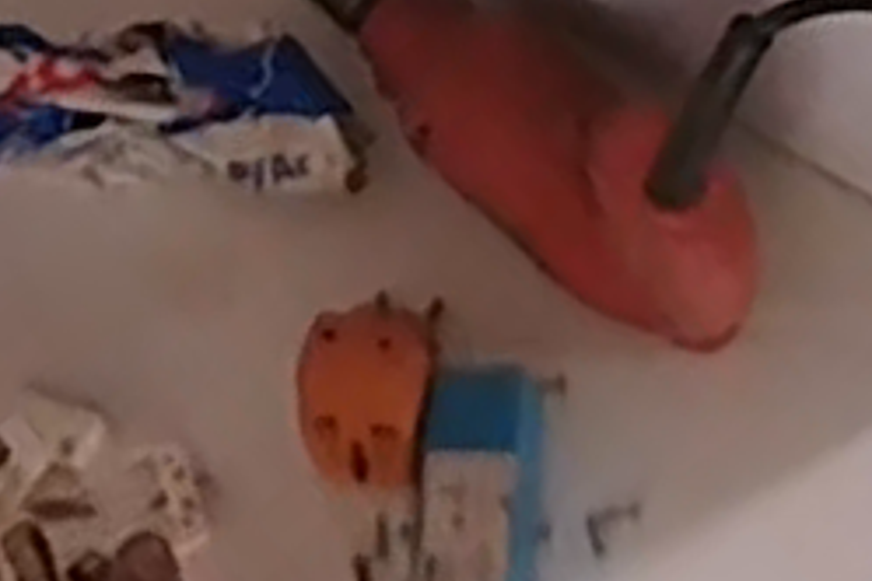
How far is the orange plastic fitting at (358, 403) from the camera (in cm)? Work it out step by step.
Endpoints: (382, 292), (382, 490)
Real size ≈ 6.5 cm
Apparent size = 490 - 292 = 198 px
Focal length ≈ 2030 px
Depth = focal length * real size / apparent size = 2030 * 6.5 / 198 = 66.6 cm
